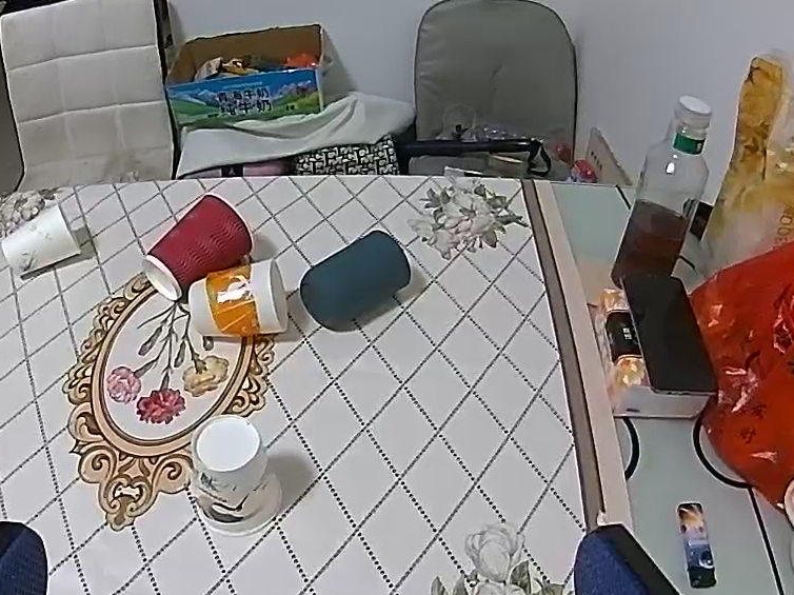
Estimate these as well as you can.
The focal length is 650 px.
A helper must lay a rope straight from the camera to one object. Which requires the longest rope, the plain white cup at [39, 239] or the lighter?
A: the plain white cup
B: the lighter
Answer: A
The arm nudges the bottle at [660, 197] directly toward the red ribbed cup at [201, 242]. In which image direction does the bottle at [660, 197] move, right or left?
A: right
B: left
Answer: B
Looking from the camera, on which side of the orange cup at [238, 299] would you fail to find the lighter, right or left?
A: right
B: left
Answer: B
